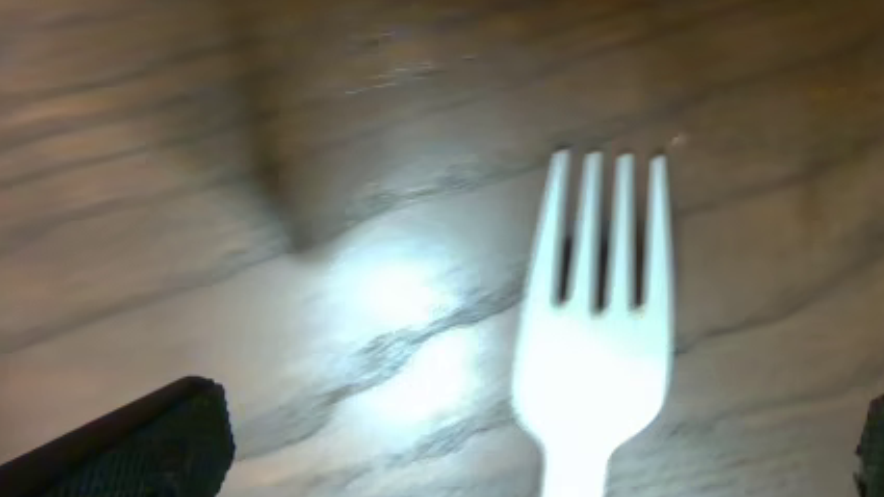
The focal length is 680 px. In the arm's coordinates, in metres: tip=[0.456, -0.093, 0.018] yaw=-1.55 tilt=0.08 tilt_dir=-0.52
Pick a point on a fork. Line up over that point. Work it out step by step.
Fork: pixel (593, 344)
Going straight down, the gripper lands at: (532, 333)
Error right in the image ≈ 0.012 m
Error up in the image ≈ -0.002 m
Image right, in the arm's axes = (cos(yaw), sin(yaw)) = (cos(-1.55), sin(-1.55)) = (0.021, -1.000)
Image up, in the arm's axes = (-sin(yaw), cos(yaw)) = (1.000, 0.021)
Move = error right × image right + error up × image up = 0.012 × (0.021, -1.000) + (-0.002) × (1.000, 0.021) = (-0.002, -0.012) m
Goal = tip + move = (0.456, -0.093) + (-0.002, -0.012) = (0.454, -0.105) m
Length of the move = √((-0.002)² + (-0.012)²) = 0.012 m
Lined up already (within 0.02 m)? 0.012 < 0.02, so yes
